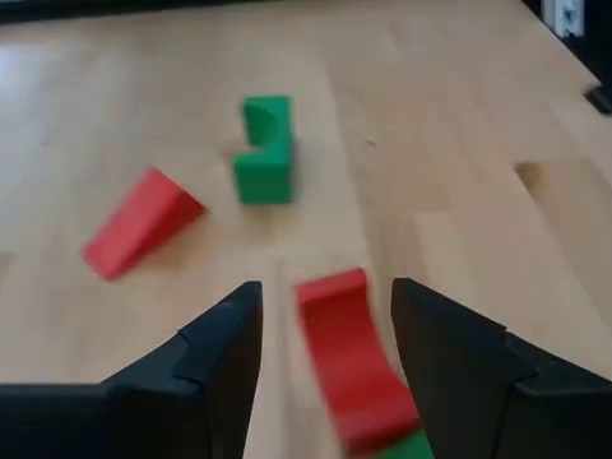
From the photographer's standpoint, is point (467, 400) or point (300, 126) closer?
point (467, 400)

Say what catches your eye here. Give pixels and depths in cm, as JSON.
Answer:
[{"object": "red arch", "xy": [347, 355], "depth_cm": 16.3}, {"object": "red wedge", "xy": [142, 222], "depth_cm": 20.7}, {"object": "green notched block", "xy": [264, 151], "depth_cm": 21.6}]

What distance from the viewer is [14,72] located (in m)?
0.336

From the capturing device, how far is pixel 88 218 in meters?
0.230

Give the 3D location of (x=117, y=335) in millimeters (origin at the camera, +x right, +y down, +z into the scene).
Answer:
(-86, 49, 184)

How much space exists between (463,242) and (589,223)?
68mm

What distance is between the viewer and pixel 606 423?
1.72 inches

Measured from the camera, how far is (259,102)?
0.243 m

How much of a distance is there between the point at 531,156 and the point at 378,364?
0.171 metres

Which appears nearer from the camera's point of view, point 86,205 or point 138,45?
point 86,205

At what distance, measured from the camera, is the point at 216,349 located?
0.068 metres

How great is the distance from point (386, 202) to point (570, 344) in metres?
0.108

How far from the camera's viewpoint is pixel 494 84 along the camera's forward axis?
0.990 feet

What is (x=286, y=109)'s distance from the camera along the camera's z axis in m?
0.238

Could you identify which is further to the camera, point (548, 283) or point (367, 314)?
point (548, 283)

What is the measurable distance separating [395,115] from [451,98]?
4.5 cm

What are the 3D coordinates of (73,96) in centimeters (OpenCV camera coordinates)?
(-17.9, -10.3, 30.9)

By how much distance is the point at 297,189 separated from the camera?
0.786 ft
